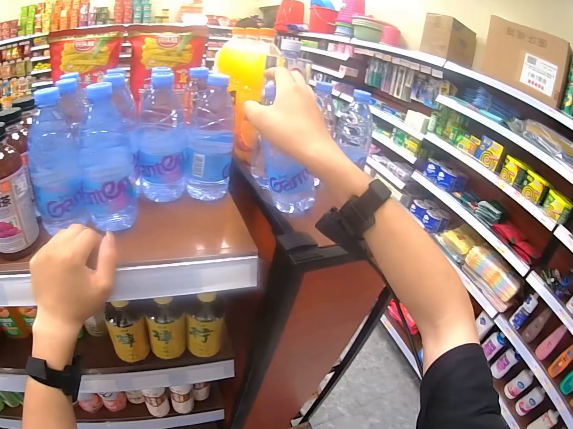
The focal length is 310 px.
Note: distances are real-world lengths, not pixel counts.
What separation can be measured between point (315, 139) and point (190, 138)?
8.27 inches

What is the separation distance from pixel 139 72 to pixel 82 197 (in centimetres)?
41.6

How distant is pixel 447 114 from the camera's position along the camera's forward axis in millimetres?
1566

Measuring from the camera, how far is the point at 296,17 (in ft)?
9.662

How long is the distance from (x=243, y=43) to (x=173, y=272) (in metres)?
0.527

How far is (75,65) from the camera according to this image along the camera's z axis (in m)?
0.526

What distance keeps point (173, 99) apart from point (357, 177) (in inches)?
11.28

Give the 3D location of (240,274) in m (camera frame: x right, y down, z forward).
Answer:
(-0.057, 0.077, 0.385)

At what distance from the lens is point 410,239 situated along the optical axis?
290mm

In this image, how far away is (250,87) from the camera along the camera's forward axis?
55.2 cm

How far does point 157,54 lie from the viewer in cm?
59.9

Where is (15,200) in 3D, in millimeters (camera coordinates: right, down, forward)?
(-304, -20, 249)

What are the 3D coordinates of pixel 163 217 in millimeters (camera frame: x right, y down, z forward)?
(-197, 4, 466)

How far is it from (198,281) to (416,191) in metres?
1.834

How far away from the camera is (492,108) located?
4.656ft

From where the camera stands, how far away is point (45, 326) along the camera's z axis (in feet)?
0.765

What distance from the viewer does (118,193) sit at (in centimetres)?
33.6

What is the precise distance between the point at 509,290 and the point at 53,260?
174.8 cm
